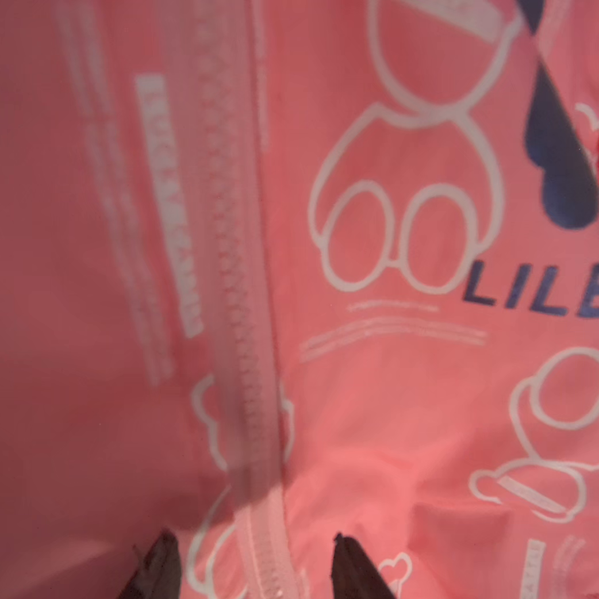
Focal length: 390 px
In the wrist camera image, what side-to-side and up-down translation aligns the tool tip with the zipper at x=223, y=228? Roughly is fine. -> left 9 millimetres, up 72 millimetres
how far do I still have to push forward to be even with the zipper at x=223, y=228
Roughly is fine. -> 18 millimetres
